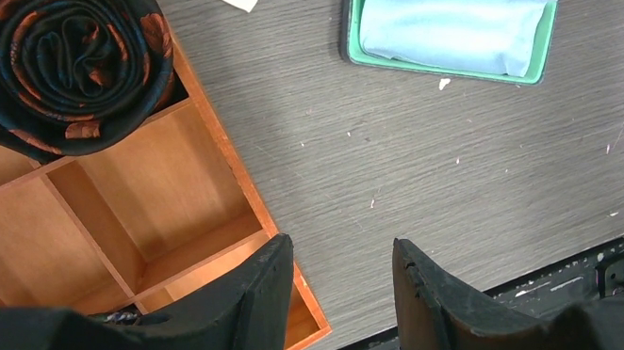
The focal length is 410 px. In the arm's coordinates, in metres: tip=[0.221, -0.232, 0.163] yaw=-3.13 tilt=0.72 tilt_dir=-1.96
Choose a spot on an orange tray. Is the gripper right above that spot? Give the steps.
Orange tray: at (165, 183)
Where the gripper would land: (275, 176)
Error right in the picture ≈ -0.071 m
Error up in the picture ≈ 0.000 m
Picture right, in the arm's axes = (cos(yaw), sin(yaw)) = (cos(-3.13), sin(-3.13)) = (-1.000, -0.012)
Picture up, in the arm's axes = (-sin(yaw), cos(yaw)) = (0.012, -1.000)
Move = error right × picture right + error up × picture up = -0.071 × (-1.000, -0.012) + 0.000 × (0.012, -1.000) = (0.071, 0.001) m
New position = tip + move = (0.221, -0.232) + (0.071, 0.001) = (0.292, -0.231) m
Distance to move = √(0.071² + 0.001²) = 0.071 m
Lined up (within 0.02 m)? 0.071 ≥ 0.02, so no
